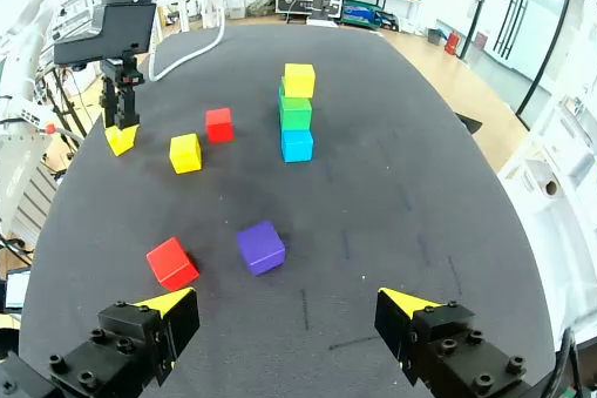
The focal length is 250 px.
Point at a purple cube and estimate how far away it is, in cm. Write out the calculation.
Position in the image: (263, 251)
Opposite edges: (244, 256), (280, 238)
Apparent size = √((280 − 244)² + (256 − 238)²) = 40 px
Actual size ≈ 3.1 cm
Distance = focal length × actual size ÷ apparent size = 250 × 3.1 ÷ 40 = 19.4 cm
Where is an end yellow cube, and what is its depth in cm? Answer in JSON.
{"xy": [120, 140], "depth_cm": 26.3}
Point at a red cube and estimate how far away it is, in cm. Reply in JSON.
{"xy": [175, 271], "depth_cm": 17.0}
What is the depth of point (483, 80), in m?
2.688
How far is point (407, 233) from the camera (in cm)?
23.6
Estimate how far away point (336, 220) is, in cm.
24.0
